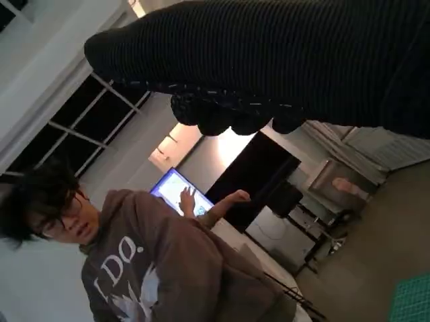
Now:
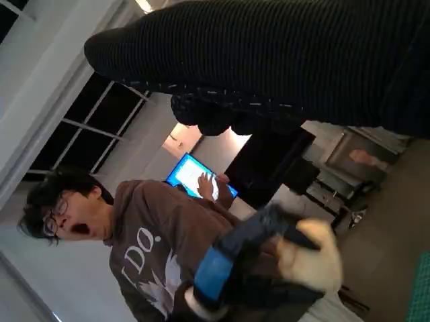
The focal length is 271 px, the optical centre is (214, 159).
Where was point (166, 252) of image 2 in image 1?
[145, 264]
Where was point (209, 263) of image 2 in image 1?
moved
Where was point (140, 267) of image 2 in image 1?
[116, 279]
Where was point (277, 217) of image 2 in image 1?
moved
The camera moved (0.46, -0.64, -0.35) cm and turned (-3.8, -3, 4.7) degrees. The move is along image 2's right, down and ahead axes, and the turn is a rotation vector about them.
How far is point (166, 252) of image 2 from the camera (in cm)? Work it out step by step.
Same point in image 1: (145, 264)
Lens distortion: small
Corrected for the turn = (145, 264) rotated by (3.8, 3, -4.7) degrees = (169, 247)
Disparity in y = 247 - 252 = -5 px, too small to triangulate
Estimated depth ≈ 62.5 cm
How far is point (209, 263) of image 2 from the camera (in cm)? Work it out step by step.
Same point in image 1: it moved, so can't triangulate
Estimated depth ≈ 27.8 cm
